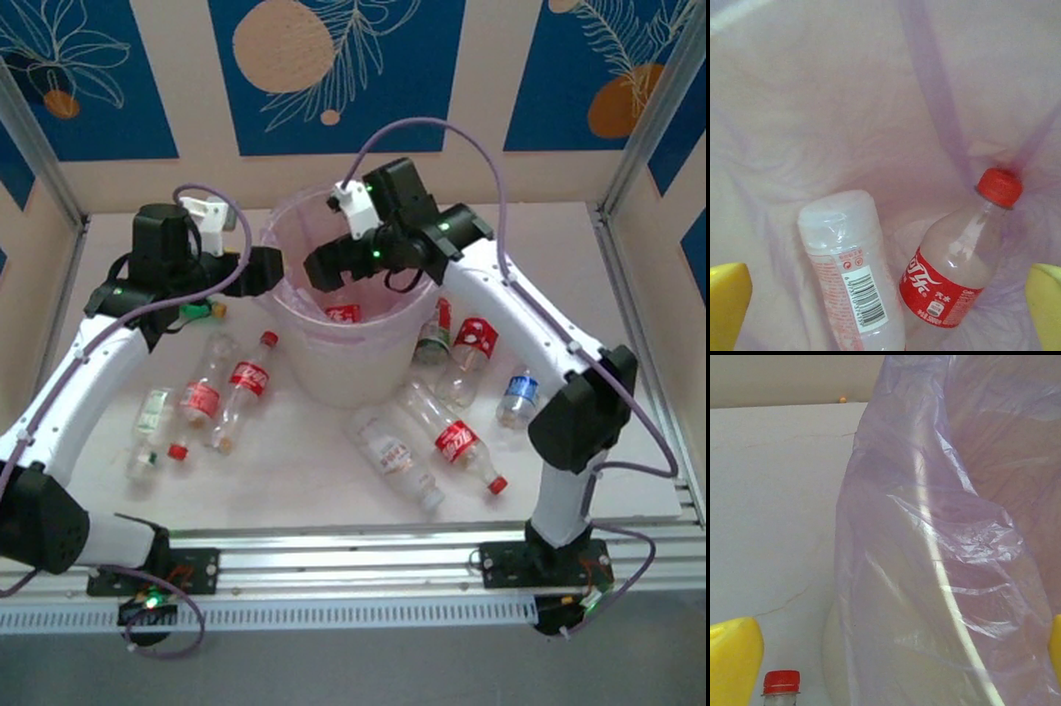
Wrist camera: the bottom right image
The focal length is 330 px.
Query: Is the red cap at x=782, y=682 within a radius of 20 centimetres around the gripper fingertips?
a) Yes
b) No
Result: b)
